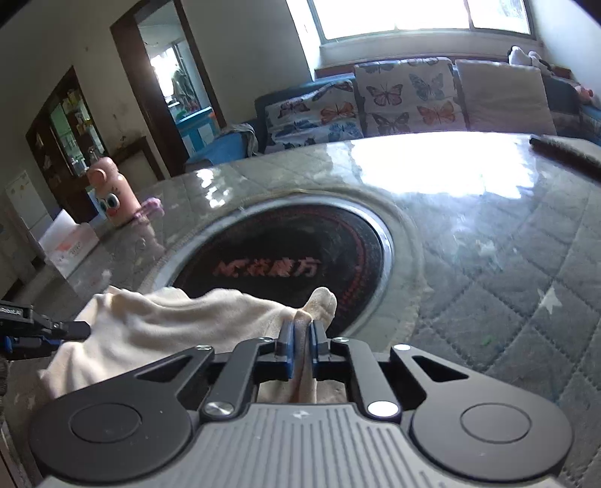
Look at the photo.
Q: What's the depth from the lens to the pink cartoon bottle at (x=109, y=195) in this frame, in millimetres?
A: About 474 millimetres.
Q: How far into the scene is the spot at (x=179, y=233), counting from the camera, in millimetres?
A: About 387 millimetres.
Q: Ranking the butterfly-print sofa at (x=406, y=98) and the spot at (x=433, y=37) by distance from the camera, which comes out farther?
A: The spot at (x=433, y=37).
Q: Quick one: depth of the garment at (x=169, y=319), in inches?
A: About 8.5 inches.
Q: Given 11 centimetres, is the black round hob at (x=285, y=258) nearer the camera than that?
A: No.
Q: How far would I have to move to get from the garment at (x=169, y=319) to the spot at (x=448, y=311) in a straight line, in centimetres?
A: About 22.0 centimetres.
